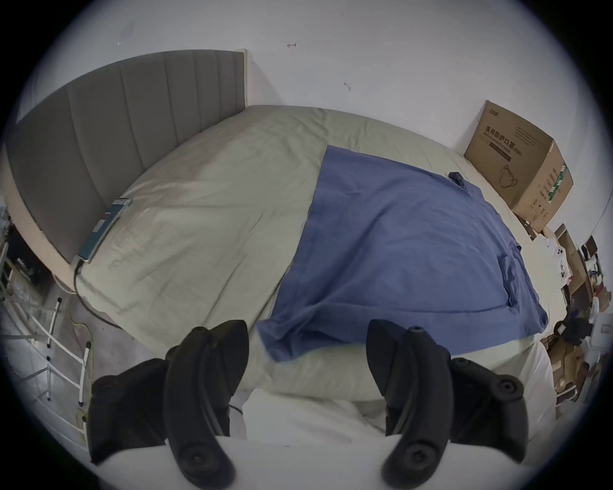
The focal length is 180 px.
Depth estimate for the surface at 439,223, please. Reply in plain English. Seen from the camera, the surface at 439,223 lies at a depth of 30.8 cm.
Relative to the camera, is the surface at 179,320 farther off than the surface at 365,166? Reply YES or NO. NO.
How much distance separates the camera from the surface at 343,336? Reply in plain English. The estimated depth of the surface at 343,336 from the camera is 16.3 cm.
please estimate depth for the surface at 366,163
Reply in plain English. From the viewpoint of this photo, the surface at 366,163 is 41.5 cm away.
Guess how far the surface at 338,296 is from the lens. Reply in plain English. The camera is separated from the surface at 338,296 by 18.9 cm.
If I'm looking through this camera, how far away is the surface at 294,266? Reply in plain English. The surface at 294,266 appears at a camera distance of 21.0 cm.
